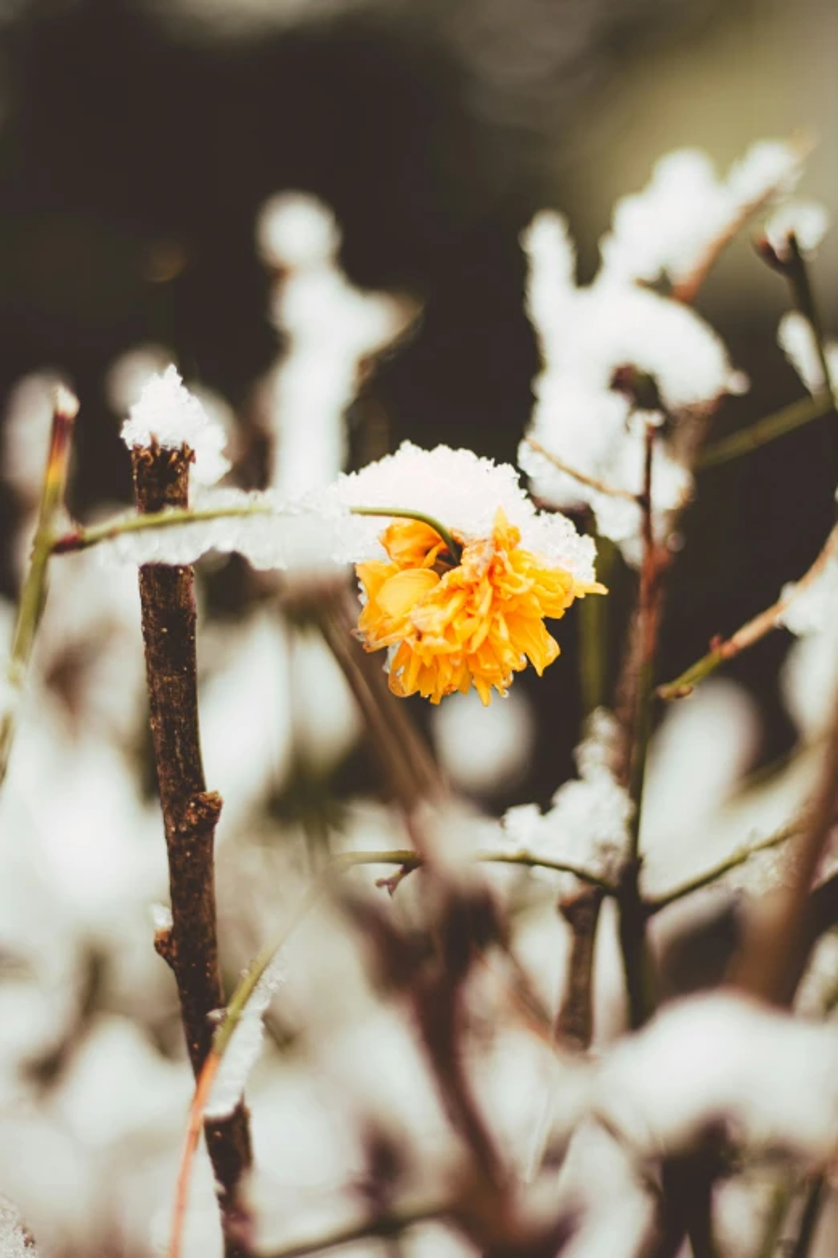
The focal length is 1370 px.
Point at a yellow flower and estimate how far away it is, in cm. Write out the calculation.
Location: (463, 611)
Edges: (363, 611), (604, 592)
Span in pixels = sqrt((604 - 363)**2 + (611 - 592)**2) = 242 px
Actual span ~ 3.7 cm
Distance = focal length * actual span / span in pixels = 1370 * 3.7 / 242 = 20.9 cm
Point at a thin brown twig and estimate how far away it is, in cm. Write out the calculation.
Location: (636, 752)
Edges: (631, 1022), (650, 424)
Span in pixels = sqrt((650 - 631)**2 + (1022 - 424)**2) = 598 px
Actual span ~ 10.2 cm
Distance = focal length * actual span / span in pixels = 1370 * 10.2 / 598 = 23.4 cm
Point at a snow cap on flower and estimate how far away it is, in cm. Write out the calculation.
Location: (461, 503)
Edges: (339, 477), (593, 542)
Span in pixels = sqrt((593 - 339)**2 + (542 - 477)**2) = 262 px
Actual span ~ 4.1 cm
Distance = focal length * actual span / span in pixels = 1370 * 4.1 / 262 = 21.4 cm
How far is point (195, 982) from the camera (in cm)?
22.0
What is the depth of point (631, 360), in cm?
28.0
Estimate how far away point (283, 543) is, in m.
0.189
